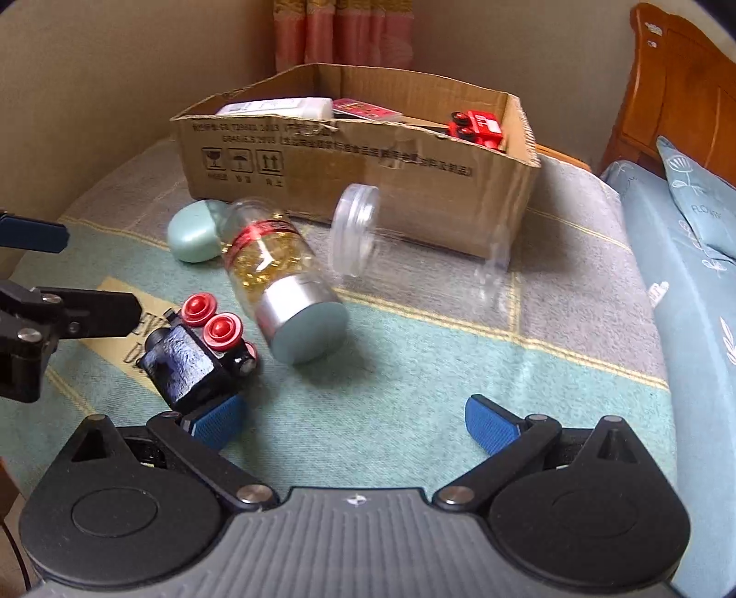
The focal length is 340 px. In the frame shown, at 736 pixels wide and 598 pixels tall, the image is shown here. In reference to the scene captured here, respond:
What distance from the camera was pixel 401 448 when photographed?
14.1 centimetres

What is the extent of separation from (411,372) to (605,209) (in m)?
0.311

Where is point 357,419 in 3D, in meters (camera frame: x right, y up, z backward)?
(0.000, -0.047, -0.149)

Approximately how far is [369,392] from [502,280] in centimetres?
11.7

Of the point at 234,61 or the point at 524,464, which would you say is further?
the point at 234,61

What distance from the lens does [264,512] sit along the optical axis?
5.1 centimetres

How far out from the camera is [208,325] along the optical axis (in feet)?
0.472

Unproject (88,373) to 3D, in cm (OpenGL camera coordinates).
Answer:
(-15.6, -3.4, -15.1)

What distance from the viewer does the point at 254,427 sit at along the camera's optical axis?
0.144m

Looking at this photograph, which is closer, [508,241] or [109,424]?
[109,424]

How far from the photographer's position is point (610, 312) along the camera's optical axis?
0.640 feet

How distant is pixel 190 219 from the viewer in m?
0.205

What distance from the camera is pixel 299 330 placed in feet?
0.461

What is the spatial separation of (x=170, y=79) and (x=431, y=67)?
95.2 cm

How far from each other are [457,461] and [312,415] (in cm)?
6.8

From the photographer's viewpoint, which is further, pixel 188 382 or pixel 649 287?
pixel 649 287

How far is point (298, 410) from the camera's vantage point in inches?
5.92

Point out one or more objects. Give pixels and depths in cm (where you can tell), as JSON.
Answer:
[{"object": "mint earbud case", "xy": [193, 232], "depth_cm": 19.7}, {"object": "clear jar", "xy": [414, 239]}, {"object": "cardboard box", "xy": [368, 156], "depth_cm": 18.2}, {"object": "capsule bottle", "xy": [280, 280], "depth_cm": 14.4}]
